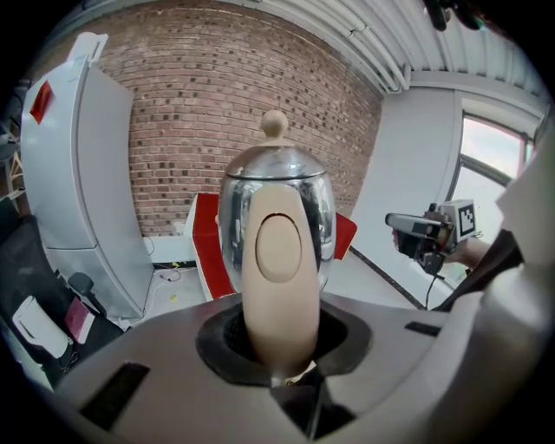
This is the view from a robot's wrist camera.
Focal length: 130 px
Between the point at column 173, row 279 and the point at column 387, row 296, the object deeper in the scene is the point at column 387, row 296.
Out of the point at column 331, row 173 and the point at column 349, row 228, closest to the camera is the point at column 349, row 228.
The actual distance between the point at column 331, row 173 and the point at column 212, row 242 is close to 57.2 in.
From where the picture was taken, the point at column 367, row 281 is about 55.3 in away.
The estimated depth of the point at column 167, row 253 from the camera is 39.5 in.
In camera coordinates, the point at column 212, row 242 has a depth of 21.3 in.
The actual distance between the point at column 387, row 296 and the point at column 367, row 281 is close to 12.6 in.
